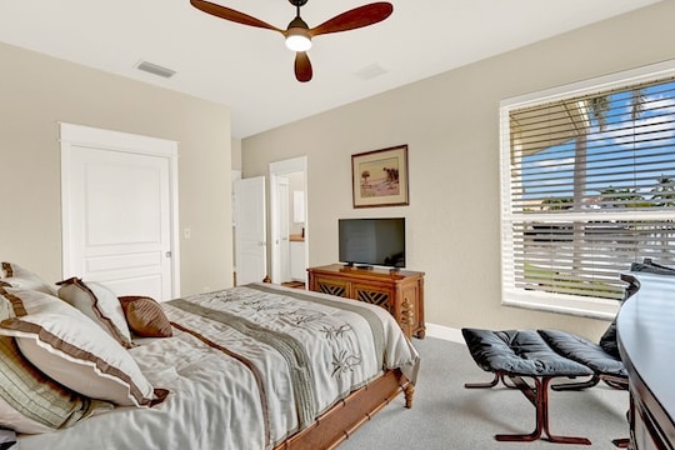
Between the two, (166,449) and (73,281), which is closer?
(166,449)

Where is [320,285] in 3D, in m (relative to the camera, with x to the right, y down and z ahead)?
(-0.18, 0.68, 3.72)

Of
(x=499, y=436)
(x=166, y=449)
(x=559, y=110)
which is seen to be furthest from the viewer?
(x=559, y=110)

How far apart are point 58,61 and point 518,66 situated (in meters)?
4.16

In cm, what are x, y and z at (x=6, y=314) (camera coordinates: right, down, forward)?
(-102, 27, 103)

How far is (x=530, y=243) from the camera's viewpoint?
2.94 metres

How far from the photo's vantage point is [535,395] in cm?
195

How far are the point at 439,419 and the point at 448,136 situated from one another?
2521mm

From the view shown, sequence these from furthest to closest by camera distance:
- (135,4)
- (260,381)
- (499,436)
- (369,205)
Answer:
(369,205) > (135,4) > (499,436) > (260,381)

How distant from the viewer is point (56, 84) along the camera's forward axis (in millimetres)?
2982

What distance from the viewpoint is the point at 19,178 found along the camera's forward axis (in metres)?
2.81

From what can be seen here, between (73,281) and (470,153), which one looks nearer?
(73,281)

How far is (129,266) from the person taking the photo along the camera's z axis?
11.3 feet

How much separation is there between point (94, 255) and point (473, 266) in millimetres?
3685

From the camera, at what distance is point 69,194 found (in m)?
3.06

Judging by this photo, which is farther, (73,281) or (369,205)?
(369,205)

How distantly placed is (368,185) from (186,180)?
2160mm

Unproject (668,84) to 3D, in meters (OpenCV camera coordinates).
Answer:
(2.37, -1.01, 2.30)

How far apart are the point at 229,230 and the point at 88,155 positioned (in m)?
1.67

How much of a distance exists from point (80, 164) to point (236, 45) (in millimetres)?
1873

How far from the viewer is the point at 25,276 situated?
5.62 ft

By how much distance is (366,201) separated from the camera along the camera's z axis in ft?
13.3

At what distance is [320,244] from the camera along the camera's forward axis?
4596 mm
